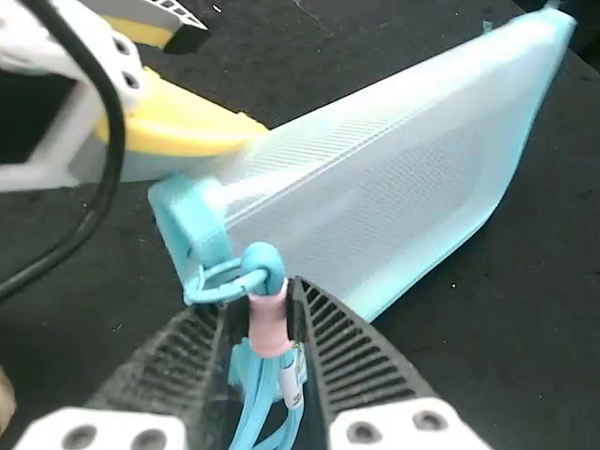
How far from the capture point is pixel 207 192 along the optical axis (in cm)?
14.3

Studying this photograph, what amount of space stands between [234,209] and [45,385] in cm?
13.5

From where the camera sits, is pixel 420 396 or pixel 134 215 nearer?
pixel 420 396

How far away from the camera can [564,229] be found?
0.272 m

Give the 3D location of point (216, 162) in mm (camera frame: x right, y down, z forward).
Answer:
(-33, -23, 153)

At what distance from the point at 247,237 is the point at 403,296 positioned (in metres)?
0.123

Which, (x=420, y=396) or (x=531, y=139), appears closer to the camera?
(x=420, y=396)

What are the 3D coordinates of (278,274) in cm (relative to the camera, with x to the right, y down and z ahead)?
(-0.9, 1.4, 12.5)

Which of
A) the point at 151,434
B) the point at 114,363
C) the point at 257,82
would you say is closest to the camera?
the point at 151,434

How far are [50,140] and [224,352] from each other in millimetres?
73

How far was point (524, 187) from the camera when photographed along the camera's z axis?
281 millimetres

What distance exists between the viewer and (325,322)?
0.109 metres

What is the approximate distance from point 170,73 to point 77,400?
0.199 m

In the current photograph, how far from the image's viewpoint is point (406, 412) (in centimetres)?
7.9

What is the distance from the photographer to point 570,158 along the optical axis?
0.297 metres

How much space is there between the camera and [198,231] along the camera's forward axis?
134 millimetres

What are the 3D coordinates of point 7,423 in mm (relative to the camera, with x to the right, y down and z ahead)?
(-134, 88, 187)

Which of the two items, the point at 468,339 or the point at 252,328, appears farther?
the point at 468,339

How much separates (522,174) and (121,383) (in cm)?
27.7

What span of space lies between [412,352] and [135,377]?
0.170 metres

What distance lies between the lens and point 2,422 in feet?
0.600

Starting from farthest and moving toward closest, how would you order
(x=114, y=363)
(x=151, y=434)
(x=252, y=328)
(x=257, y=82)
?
1. (x=257, y=82)
2. (x=114, y=363)
3. (x=252, y=328)
4. (x=151, y=434)

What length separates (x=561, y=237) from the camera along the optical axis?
0.269m
